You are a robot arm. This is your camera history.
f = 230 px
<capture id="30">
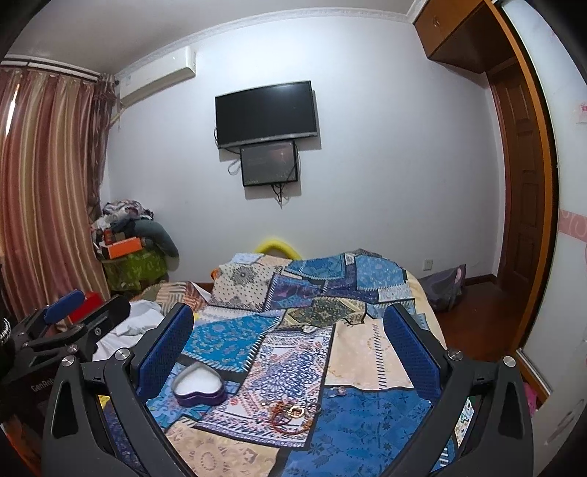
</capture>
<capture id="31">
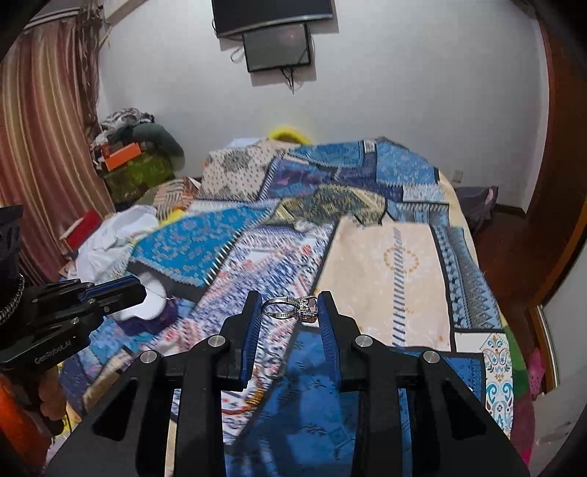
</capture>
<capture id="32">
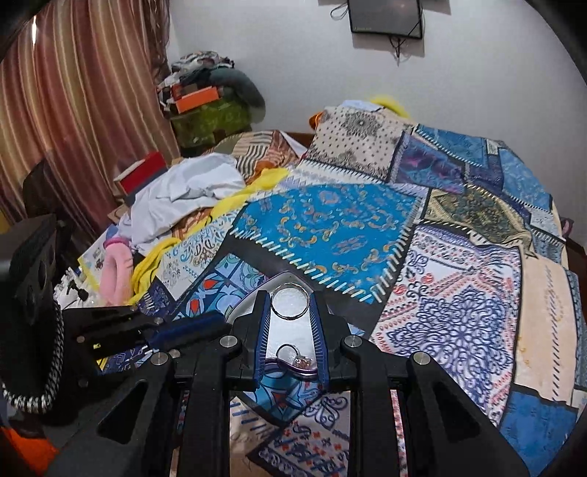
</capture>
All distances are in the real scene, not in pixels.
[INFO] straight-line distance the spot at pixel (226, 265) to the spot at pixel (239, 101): 1.56 m
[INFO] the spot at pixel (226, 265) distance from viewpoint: 0.27 m
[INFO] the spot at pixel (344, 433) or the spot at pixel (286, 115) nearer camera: the spot at pixel (344, 433)
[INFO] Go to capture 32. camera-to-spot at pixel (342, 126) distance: 0.52 m
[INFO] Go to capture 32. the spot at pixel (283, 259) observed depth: 0.26 m
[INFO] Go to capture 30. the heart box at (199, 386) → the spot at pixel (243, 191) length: 1.47 m
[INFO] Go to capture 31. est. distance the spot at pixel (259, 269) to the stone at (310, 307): 0.16 m
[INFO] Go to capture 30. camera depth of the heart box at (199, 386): 0.33 m
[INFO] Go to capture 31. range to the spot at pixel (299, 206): 0.49 m
